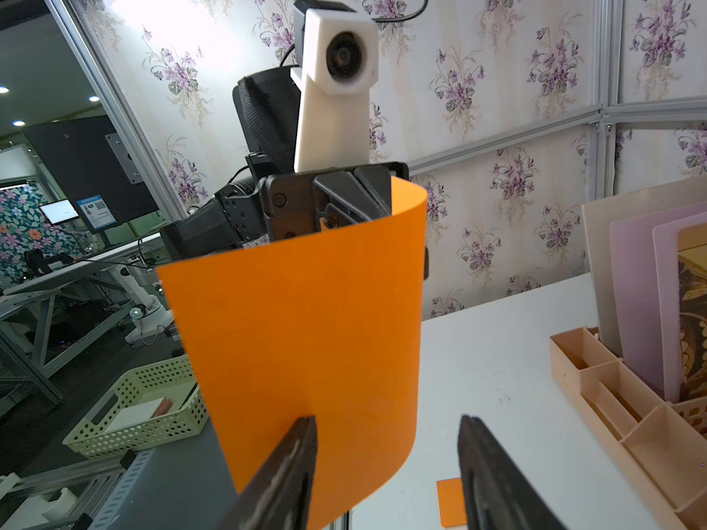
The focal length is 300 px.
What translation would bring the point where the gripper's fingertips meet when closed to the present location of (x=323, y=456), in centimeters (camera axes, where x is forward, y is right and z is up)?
(1.2, -2.0, -1.3)

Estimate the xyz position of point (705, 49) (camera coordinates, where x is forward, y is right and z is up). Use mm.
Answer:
(441, 594, 340)

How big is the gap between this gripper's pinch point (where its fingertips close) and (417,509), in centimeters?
45.6

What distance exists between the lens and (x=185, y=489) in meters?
0.61

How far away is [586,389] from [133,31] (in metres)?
1.02

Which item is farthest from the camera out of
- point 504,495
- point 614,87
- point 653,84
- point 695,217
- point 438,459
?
point 614,87

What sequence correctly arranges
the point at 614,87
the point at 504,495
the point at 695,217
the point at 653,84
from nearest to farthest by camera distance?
1. the point at 504,495
2. the point at 695,217
3. the point at 653,84
4. the point at 614,87

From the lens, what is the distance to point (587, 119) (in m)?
0.64

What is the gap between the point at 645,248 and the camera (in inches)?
14.08

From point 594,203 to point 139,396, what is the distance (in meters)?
1.16

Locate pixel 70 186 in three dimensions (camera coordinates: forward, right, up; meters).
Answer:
(0.736, -0.630, 0.165)

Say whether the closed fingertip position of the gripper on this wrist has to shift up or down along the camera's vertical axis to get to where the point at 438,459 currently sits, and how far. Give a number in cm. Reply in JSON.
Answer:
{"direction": "down", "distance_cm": 25.3}

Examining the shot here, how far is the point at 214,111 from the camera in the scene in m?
0.68

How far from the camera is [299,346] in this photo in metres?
0.09

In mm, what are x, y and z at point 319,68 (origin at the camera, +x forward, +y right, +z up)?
(148, -16, 90)

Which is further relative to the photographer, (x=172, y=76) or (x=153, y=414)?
(x=153, y=414)

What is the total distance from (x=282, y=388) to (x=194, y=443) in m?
0.78

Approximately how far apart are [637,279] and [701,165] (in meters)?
0.34

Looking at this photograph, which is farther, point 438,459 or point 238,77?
point 238,77

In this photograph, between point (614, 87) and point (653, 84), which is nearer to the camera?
point (653, 84)

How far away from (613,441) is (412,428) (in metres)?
0.44

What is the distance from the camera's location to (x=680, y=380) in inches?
13.85

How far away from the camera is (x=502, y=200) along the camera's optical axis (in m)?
0.75

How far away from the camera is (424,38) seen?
0.62 meters

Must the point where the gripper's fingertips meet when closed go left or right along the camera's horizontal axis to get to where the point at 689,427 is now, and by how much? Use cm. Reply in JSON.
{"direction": "right", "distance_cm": 39.3}

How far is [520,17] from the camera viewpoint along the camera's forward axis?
1.974 ft

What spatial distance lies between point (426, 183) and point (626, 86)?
1.557 ft
